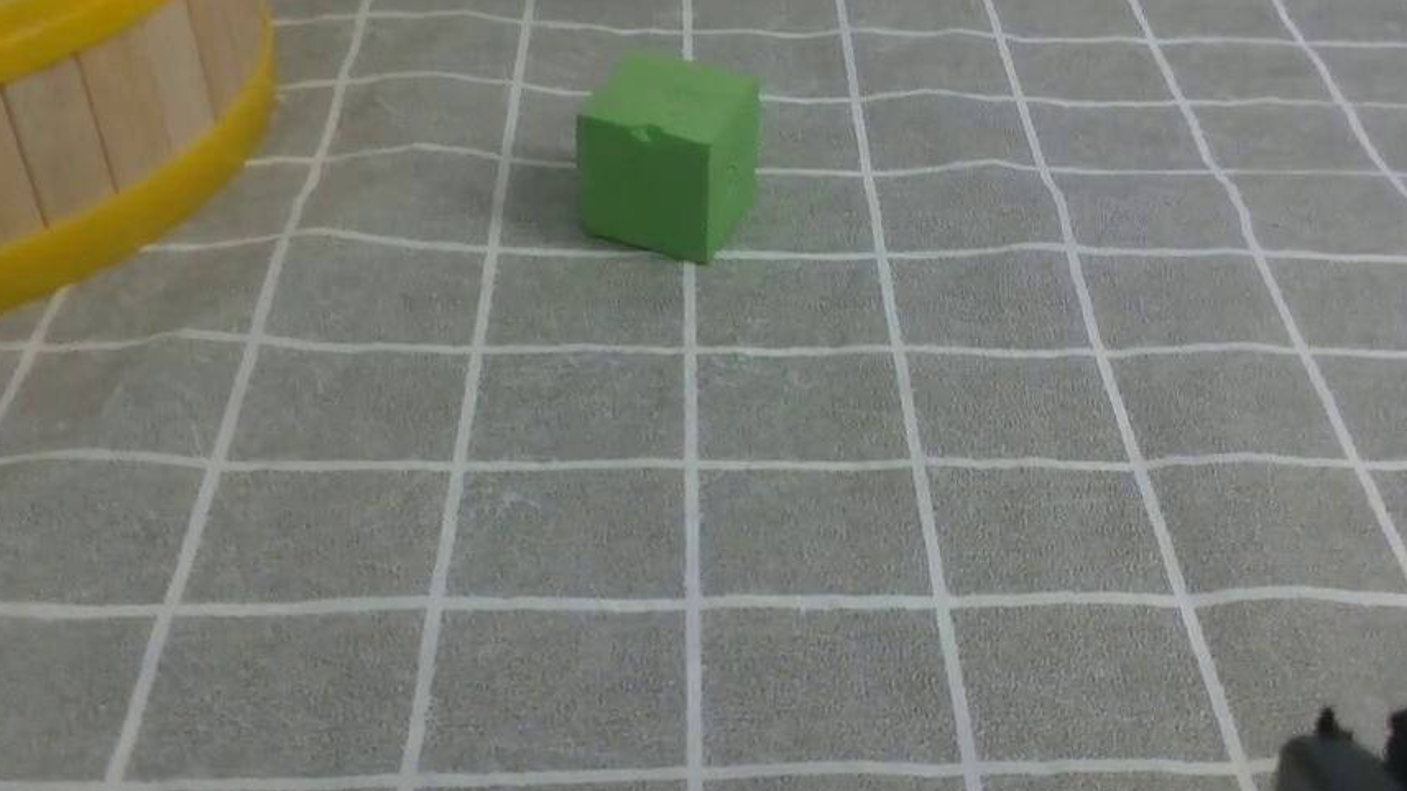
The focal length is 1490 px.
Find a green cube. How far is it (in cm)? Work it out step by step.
Location: (668, 122)
Edge pixels: (642, 248), (690, 62)
Apparent span = √((690 − 642)² + (248 − 62)²) = 192 px
Physical span ≈ 4.7 cm
Depth = focal length × physical span ÷ apparent span = 1490 × 4.7 ÷ 192 = 36.5 cm
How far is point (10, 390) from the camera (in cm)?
32.0
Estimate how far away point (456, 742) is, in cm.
25.8
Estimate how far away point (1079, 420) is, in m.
0.330
